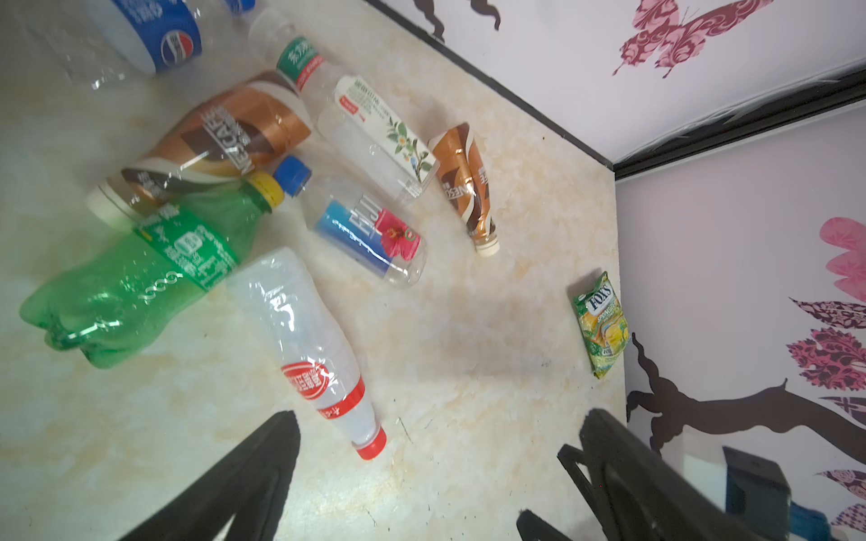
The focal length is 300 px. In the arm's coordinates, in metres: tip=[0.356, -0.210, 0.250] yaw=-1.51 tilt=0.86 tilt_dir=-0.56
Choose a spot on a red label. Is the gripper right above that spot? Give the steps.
Red label: pixel (308, 376)
Going straight down, the gripper lands at: (304, 365)
Error right in the image ≈ 0.004 m
Error up in the image ≈ -0.009 m
Image right, in the arm's axes = (cos(yaw), sin(yaw)) = (cos(-1.51), sin(-1.51)) = (0.061, -0.998)
Image up, in the arm's axes = (-sin(yaw), cos(yaw)) = (0.998, 0.061)
Move = error right × image right + error up × image up = 0.004 × (0.061, -0.998) + (-0.009) × (0.998, 0.061) = (-0.009, -0.005) m
Target = tip + move = (0.356, -0.210) + (-0.009, -0.005) = (0.347, -0.215) m
Distance to move = √((-0.009)² + (-0.005)²) = 0.010 m
Lined up (within 0.02 m)? 0.010 < 0.02, so yes
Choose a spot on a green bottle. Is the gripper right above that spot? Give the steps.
Green bottle: pixel (106, 307)
Going straight down, the gripper lands at: (304, 365)
Error right in the image ≈ -0.118 m
Error up in the image ≈ 0.040 m
Image right, in the arm's axes = (cos(yaw), sin(yaw)) = (cos(-1.51), sin(-1.51)) = (0.061, -0.998)
Image up, in the arm's axes = (-sin(yaw), cos(yaw)) = (0.998, 0.061)
Move = error right × image right + error up × image up = -0.118 × (0.061, -0.998) + 0.040 × (0.998, 0.061) = (0.033, 0.120) m
Target = tip + move = (0.356, -0.210) + (0.033, 0.120) = (0.389, -0.090) m
Distance to move = √(0.033² + 0.120²) = 0.124 m
Lined up (within 0.02 m)? 0.124 ≥ 0.02, so no
